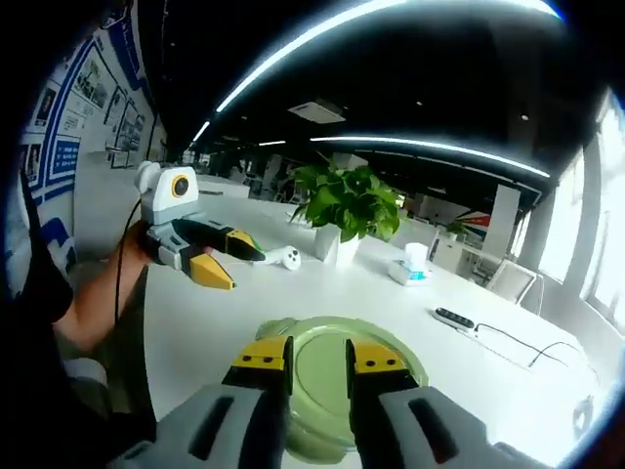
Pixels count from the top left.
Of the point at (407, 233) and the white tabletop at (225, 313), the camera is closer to the white tabletop at (225, 313).
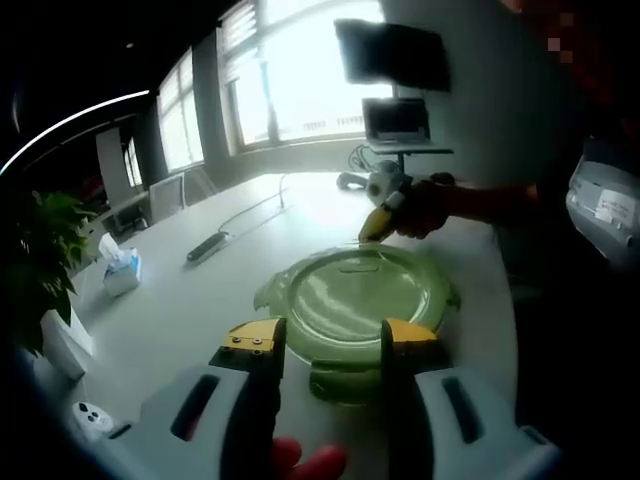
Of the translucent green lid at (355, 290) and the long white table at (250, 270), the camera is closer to the translucent green lid.
